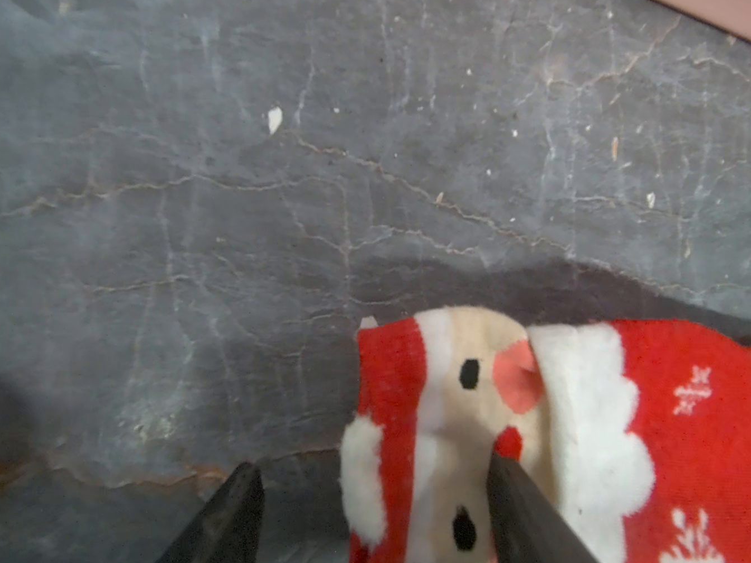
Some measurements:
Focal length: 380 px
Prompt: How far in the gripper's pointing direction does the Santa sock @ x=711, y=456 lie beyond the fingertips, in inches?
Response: 0.4 inches

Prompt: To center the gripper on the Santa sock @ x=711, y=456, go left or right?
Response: right

